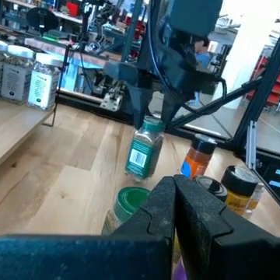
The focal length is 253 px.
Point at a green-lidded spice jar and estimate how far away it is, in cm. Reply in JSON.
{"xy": [145, 148], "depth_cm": 41.7}
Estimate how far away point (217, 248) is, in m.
0.06
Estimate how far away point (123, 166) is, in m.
0.50
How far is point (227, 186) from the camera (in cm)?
34.1
